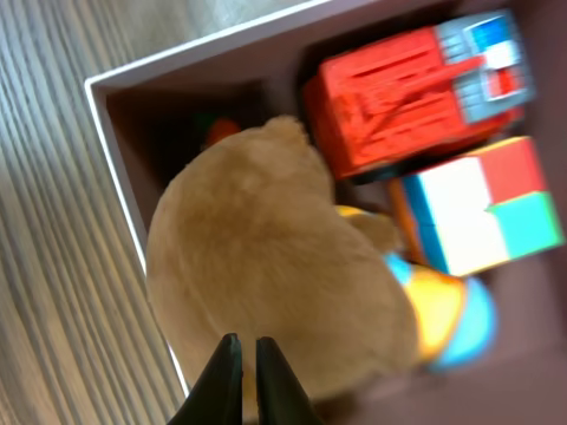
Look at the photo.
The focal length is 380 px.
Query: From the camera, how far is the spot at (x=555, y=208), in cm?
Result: ~20cm
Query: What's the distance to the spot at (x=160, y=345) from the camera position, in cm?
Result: ~22cm
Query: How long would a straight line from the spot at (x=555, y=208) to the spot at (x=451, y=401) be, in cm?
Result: ~11cm
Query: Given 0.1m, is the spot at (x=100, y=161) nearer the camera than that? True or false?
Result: false
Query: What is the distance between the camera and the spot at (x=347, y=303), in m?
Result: ~0.12m
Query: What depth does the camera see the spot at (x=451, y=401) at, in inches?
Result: ~8in
